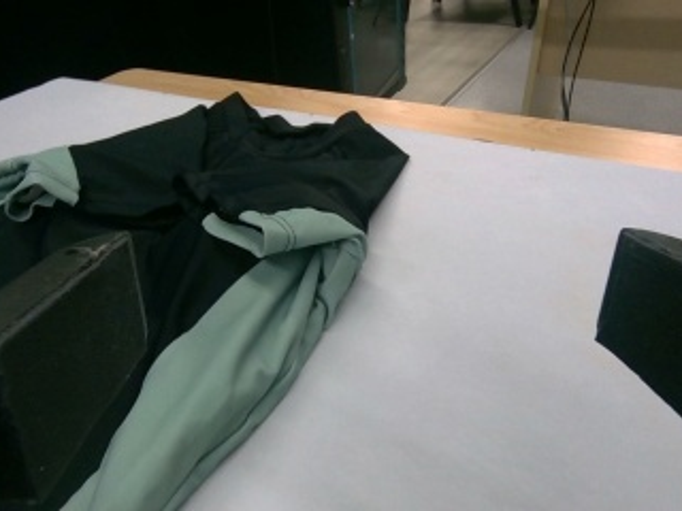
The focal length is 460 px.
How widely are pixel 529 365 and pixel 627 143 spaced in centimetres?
27.7

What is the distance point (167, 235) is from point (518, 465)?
0.21 meters

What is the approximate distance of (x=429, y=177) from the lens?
0.34 meters

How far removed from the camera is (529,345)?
8.51 inches

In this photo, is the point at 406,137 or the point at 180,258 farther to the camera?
the point at 406,137

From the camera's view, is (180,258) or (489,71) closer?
(180,258)

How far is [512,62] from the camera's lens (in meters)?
2.49

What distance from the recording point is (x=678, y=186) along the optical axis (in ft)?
0.99

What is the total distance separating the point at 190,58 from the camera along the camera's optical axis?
4.524ft

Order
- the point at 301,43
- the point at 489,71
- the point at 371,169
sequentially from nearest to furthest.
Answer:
the point at 371,169 → the point at 301,43 → the point at 489,71

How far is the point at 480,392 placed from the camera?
200 millimetres

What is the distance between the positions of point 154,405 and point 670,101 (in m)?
2.32

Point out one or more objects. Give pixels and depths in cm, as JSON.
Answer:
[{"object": "black-and-mint shirt", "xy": [239, 213], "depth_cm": 22.6}]

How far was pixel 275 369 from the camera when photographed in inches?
7.73

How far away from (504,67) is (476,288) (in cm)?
254.6

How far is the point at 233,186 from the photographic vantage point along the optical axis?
26.9 cm

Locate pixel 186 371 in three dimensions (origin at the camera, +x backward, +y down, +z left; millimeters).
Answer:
(-187, 47, 63)

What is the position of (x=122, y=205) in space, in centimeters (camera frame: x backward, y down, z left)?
(-28.9, -3.1, 13.7)
